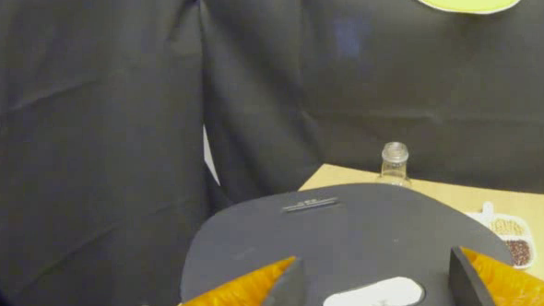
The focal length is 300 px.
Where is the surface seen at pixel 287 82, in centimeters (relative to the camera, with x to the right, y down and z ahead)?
(3.4, -20.8, 75.4)

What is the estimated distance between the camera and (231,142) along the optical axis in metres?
0.874

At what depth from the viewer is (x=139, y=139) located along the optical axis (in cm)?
68.1

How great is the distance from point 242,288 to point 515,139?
2.413 feet

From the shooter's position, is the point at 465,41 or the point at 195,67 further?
the point at 195,67

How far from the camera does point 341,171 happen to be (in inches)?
30.85

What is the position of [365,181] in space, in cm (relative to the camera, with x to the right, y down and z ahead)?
(23.5, 8.4, 72.0)

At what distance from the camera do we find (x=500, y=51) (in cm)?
47.1

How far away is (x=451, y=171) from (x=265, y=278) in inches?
27.36

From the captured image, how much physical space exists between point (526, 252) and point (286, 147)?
0.649m

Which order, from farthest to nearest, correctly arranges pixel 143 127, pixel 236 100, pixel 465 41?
pixel 236 100, pixel 143 127, pixel 465 41

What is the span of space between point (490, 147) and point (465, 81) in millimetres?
209

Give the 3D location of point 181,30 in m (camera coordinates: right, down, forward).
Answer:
(-0.269, -0.347, 0.704)

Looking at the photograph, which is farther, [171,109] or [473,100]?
[171,109]

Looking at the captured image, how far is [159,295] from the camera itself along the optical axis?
72.8 cm

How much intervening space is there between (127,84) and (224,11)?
1.116ft

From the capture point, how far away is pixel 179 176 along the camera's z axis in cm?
77.4

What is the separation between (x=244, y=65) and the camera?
30.67 inches

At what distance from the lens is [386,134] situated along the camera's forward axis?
2.272 feet

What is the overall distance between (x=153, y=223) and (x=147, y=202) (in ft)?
0.220

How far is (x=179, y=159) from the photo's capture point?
2.525 feet

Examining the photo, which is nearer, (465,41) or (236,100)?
(465,41)

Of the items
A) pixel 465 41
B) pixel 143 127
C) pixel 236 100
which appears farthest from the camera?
pixel 236 100
